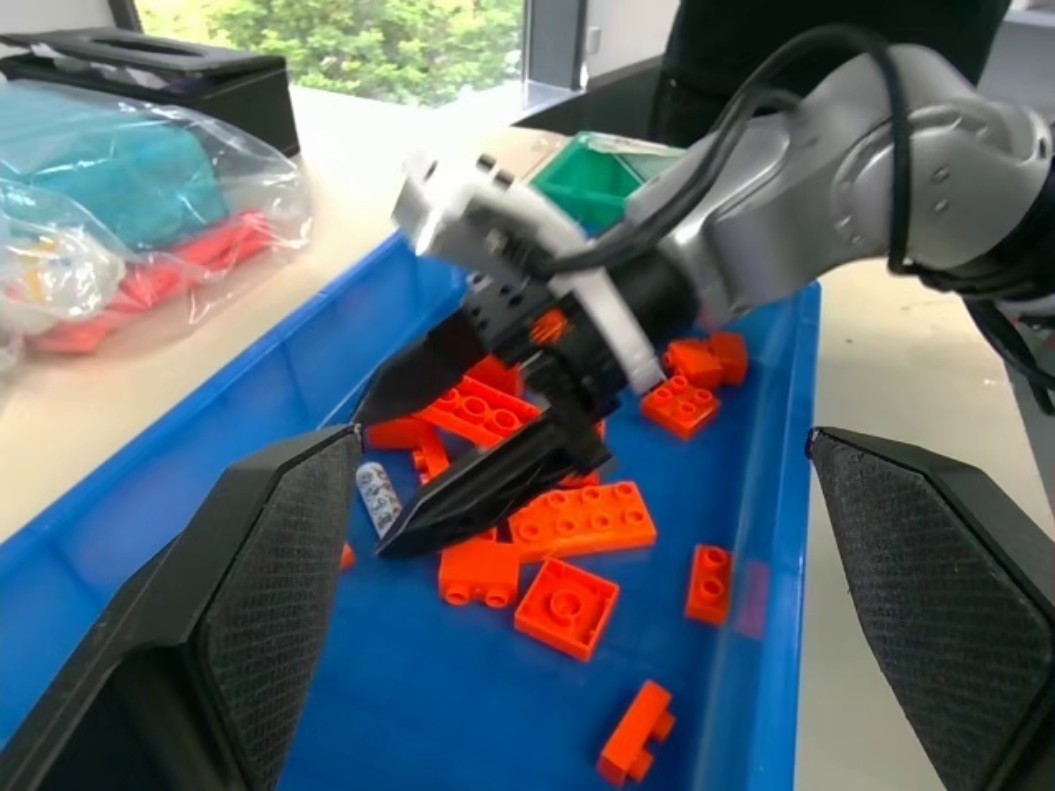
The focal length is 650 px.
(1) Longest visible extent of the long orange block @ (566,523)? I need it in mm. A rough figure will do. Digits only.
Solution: 55
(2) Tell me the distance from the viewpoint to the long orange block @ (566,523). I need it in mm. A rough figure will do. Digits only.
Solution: 255
